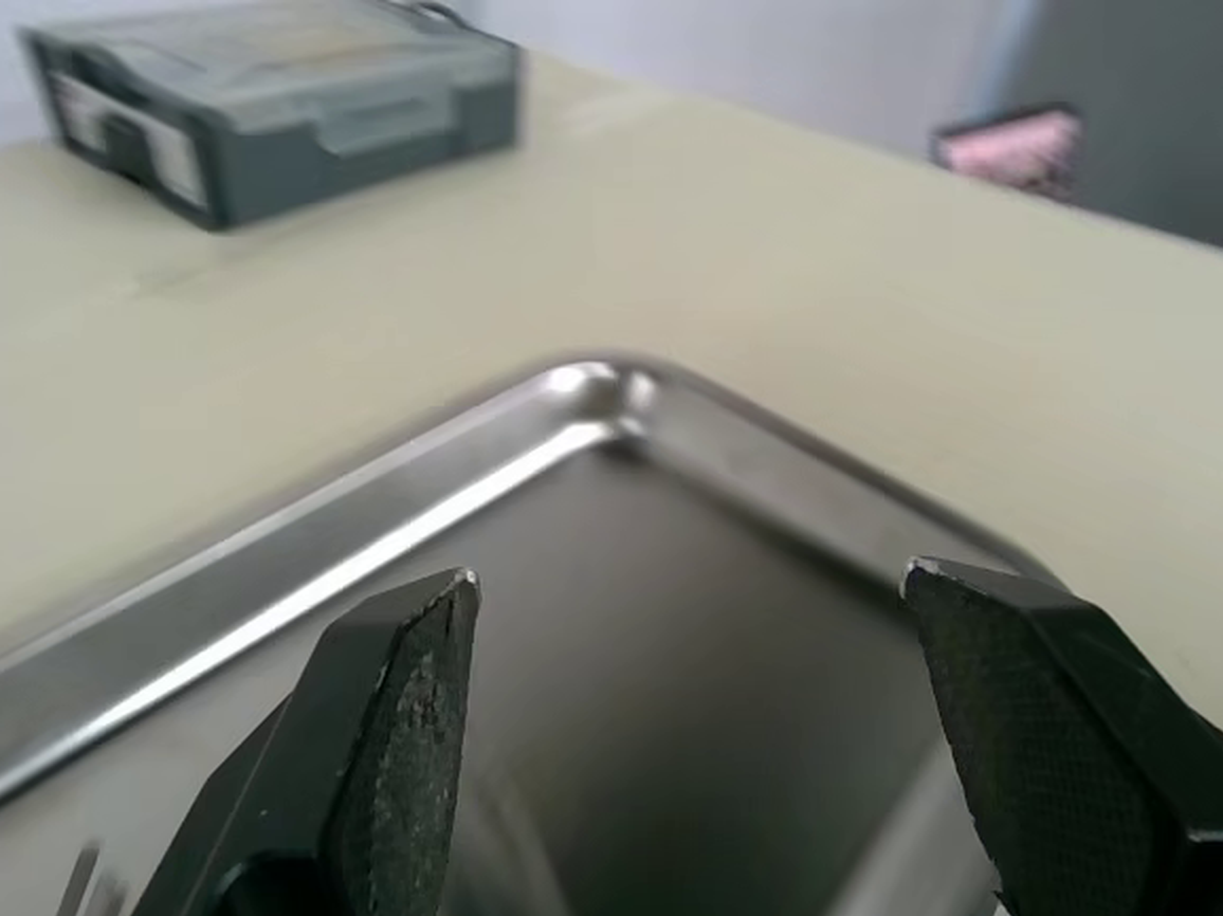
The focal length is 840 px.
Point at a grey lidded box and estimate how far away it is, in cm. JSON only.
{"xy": [274, 106], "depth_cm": 40.5}
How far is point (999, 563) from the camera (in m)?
0.24
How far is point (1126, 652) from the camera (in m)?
0.07
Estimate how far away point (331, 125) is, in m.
0.43
